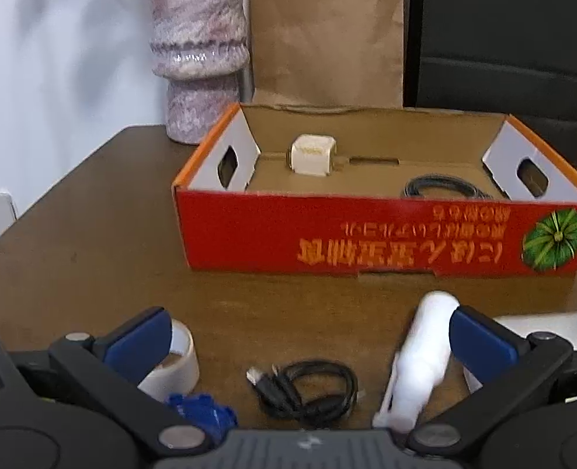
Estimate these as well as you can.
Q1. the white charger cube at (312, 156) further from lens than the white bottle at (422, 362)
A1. yes

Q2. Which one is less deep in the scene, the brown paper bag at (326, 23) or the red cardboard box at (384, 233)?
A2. the red cardboard box

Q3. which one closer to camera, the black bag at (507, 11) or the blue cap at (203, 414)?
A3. the blue cap

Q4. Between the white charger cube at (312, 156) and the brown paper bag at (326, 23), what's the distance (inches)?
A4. about 7.4 in

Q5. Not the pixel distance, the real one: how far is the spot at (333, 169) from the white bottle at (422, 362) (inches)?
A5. about 12.0 in

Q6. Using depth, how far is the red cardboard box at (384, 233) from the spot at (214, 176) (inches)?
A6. about 6.1 in

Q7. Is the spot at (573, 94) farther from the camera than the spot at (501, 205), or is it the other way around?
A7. the spot at (573, 94)

